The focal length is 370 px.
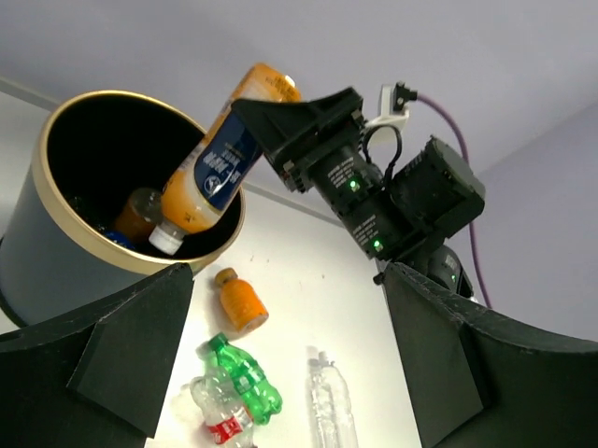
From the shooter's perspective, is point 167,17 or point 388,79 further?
point 388,79

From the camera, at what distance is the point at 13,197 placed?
0.529 metres

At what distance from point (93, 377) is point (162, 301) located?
0.040 meters

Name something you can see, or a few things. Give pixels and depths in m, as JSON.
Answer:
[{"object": "bin", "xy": [28, 271], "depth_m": 0.380}]

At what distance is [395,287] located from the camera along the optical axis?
5.38 inches

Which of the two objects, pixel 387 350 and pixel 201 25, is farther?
pixel 387 350

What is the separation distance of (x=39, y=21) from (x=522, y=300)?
105.4 centimetres

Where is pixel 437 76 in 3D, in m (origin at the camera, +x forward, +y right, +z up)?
(0.724, 0.272, 0.306)

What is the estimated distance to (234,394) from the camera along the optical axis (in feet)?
1.803

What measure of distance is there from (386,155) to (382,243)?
0.617m

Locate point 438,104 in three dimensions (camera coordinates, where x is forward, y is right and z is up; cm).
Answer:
(78.4, 29.6, 27.0)

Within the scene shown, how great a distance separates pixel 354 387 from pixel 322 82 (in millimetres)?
637

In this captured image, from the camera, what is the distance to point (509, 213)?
2.947 feet

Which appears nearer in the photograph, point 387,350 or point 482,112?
point 482,112

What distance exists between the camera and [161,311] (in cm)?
12.0

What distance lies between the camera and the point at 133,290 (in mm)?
110

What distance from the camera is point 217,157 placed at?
0.366 metres

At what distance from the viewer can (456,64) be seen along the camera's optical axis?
2.326 feet
